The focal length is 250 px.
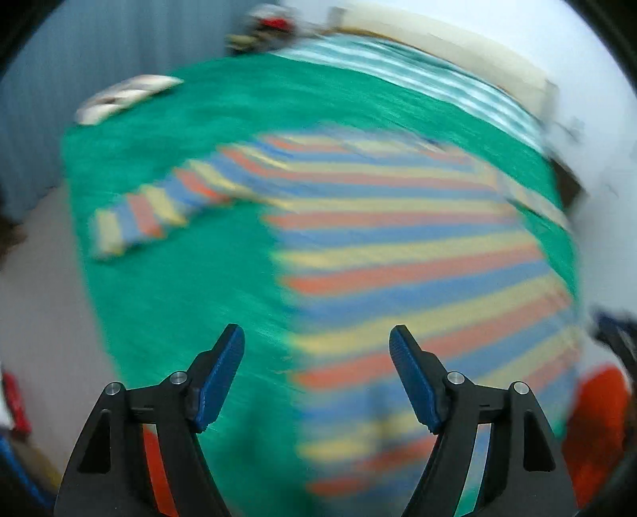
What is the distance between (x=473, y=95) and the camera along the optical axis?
839 millimetres

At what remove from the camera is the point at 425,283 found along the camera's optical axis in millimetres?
223

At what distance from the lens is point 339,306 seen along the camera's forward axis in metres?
0.204

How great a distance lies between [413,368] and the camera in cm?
8.4

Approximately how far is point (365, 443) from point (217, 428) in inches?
4.21

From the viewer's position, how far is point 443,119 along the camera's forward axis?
23.03 inches

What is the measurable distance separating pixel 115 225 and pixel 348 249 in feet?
0.919

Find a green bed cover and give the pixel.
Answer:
[179, 278]

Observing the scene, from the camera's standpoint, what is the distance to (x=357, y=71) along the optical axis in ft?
2.940

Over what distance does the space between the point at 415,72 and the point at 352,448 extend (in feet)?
4.985

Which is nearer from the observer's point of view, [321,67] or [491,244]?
[491,244]

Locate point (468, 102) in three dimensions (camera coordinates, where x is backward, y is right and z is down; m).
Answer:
(-0.819, 0.741, -0.781)

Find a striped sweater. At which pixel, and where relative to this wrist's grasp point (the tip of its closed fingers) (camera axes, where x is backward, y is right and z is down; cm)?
[398, 254], offset (-11.2, 8.6, -4.5)

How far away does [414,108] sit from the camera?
598 mm

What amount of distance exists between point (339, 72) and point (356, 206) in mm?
933

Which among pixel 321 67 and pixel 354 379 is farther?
pixel 321 67

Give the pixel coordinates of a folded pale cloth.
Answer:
[123,95]

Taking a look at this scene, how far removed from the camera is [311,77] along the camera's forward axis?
704mm

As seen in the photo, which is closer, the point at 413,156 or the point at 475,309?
the point at 475,309

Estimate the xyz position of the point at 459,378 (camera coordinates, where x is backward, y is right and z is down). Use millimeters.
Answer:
(-70, 51, 41)
